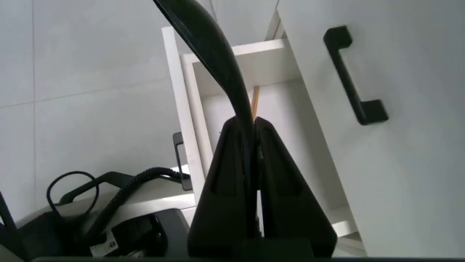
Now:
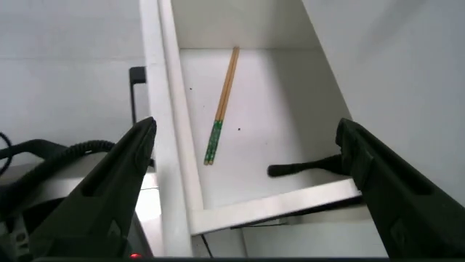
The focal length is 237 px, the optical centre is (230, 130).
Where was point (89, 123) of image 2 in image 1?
[140, 142]
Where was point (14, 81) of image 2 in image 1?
[80, 113]
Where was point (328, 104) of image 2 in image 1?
hidden
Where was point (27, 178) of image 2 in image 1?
[111, 205]
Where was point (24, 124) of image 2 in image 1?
[93, 148]
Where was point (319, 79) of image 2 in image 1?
hidden
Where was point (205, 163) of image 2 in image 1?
hidden
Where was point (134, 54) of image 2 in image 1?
[168, 74]
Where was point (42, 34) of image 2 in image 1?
[92, 68]
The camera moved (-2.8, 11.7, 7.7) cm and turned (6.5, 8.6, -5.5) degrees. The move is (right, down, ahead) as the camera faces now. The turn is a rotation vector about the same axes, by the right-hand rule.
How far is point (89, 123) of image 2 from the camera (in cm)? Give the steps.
In image 1: (140, 142)
Lens distortion: small
With the camera's turn undone = (140, 142) rotated by (-6.5, -8.6, 5.5) degrees = (93, 160)
Parallax in y = 160 - 123 = 37 px
Pixels from centre = 160 - 130 = 30 px
Depth = (focal length × move down - pixels from centre × move ahead) / parallax = (237 × 11.7 - 30 × 7.7) / 37 = (2772.9 - 231) / 37 = 2541.9 / 37 = 68.7 cm
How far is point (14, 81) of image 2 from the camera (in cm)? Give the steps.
In image 1: (80, 113)
Lens distortion: small
With the camera's turn undone = (80, 113) rotated by (-6.5, -8.6, 5.5) degrees = (27, 122)
Parallax in y = 122 - 81 = 41 px
Pixels from centre = 122 - 130 = -8 px
Depth = (focal length × move down - pixels from centre × move ahead) / parallax = (237 × 11.7 - (-8) × 7.7) / 41 = (2772.9 - (-61.6)) / 41 = 2834.5 / 41 = 69.1 cm
